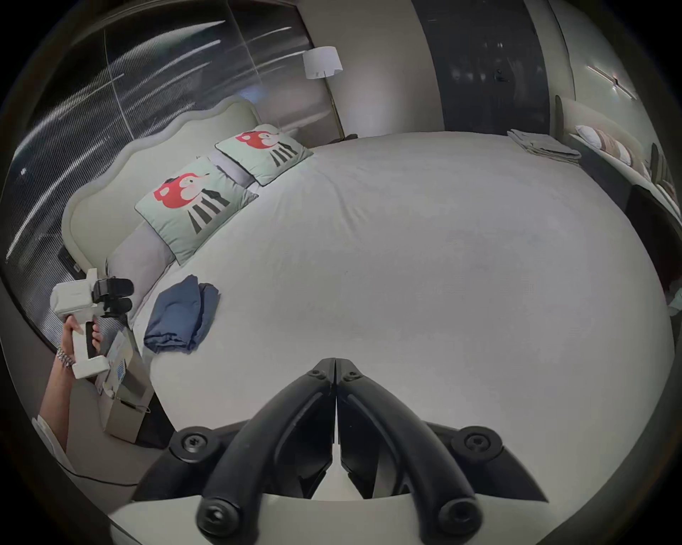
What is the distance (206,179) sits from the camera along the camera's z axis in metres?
0.649

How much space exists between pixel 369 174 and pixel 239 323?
0.547 metres

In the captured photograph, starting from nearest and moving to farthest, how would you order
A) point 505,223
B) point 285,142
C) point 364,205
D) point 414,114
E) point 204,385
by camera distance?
point 204,385
point 505,223
point 364,205
point 285,142
point 414,114

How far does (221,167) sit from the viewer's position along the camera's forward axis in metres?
0.861

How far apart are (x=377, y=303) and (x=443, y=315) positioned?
0.288 ft

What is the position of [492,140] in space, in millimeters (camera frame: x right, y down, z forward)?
(700, -614, 619)

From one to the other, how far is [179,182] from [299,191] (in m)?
0.529

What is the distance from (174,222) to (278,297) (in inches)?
24.07

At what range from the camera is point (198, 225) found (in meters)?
0.606

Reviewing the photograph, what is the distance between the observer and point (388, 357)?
21.0cm

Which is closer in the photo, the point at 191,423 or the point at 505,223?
the point at 191,423

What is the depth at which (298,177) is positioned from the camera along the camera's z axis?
30.81 inches

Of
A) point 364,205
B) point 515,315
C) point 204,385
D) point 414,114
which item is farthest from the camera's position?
point 414,114

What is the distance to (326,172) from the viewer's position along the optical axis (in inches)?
28.10

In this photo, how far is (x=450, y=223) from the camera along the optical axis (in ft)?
1.063

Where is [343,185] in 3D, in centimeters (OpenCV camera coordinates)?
(0.7, -26.2, 56.5)

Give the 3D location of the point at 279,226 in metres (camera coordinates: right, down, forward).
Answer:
(-0.162, -0.125, 0.505)

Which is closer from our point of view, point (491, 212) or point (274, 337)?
point (274, 337)

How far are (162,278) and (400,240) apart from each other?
84.9cm

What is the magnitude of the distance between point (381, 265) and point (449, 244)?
0.119 metres

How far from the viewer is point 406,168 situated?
543 millimetres

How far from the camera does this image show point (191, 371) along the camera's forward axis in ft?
0.885

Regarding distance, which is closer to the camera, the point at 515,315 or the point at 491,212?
the point at 515,315
